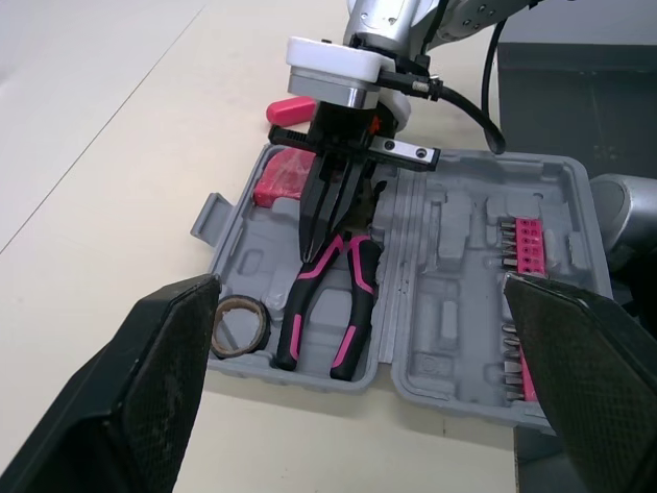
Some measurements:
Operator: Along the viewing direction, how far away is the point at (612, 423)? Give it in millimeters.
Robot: The depth is 64 millimeters.
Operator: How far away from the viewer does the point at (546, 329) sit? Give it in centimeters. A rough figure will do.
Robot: Somewhere near 8 centimeters.
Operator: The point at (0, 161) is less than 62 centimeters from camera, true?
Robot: Yes.
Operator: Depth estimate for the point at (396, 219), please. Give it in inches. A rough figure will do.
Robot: 11 inches from the camera.
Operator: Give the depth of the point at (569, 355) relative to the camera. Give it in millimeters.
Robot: I'd estimate 75 millimeters.
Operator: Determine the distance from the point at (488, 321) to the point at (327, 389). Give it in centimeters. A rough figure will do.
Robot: They're about 11 centimeters apart.
